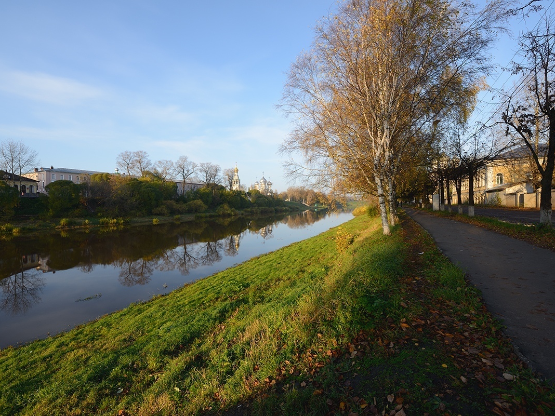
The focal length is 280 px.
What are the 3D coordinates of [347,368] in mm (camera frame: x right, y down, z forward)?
(898, 2082, 3673)

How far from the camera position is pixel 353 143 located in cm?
1407

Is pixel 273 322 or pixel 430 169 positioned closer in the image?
pixel 273 322

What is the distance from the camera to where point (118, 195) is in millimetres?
44965

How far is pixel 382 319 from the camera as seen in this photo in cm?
458

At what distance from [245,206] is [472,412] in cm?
7529

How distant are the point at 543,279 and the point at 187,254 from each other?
808 inches

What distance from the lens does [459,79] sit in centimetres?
1236

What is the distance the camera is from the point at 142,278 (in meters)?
15.4

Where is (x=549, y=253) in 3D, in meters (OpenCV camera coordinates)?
(8.22, 1.38, 8.83)

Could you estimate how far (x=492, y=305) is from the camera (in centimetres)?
495

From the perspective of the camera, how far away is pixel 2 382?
239 inches

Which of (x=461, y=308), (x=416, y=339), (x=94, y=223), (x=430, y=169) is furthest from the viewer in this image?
(x=94, y=223)

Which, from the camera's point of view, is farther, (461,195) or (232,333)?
(461,195)

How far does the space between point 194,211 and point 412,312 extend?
193 feet

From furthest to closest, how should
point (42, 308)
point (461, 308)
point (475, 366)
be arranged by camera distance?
point (42, 308), point (461, 308), point (475, 366)

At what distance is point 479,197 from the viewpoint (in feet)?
159

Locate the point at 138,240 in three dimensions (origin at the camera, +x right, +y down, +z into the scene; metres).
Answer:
(-14.49, 3.42, 28.89)

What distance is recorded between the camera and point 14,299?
1263 centimetres

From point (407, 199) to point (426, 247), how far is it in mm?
32395

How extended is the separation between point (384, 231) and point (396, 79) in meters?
6.57

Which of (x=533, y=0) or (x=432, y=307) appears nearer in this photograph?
(x=432, y=307)

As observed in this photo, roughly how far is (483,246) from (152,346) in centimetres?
1103
